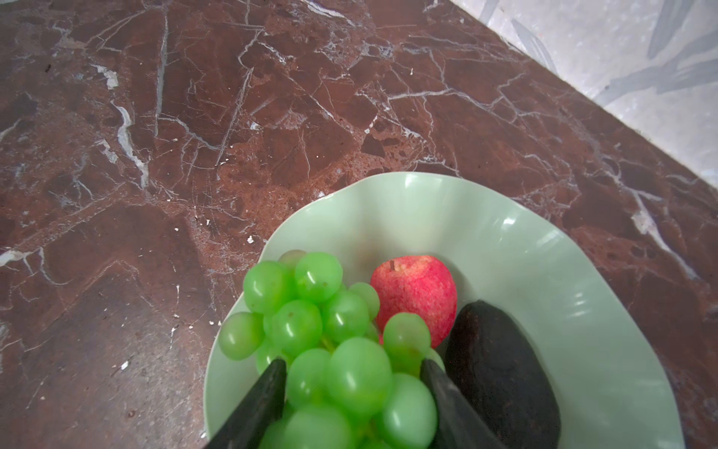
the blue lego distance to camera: Not in view
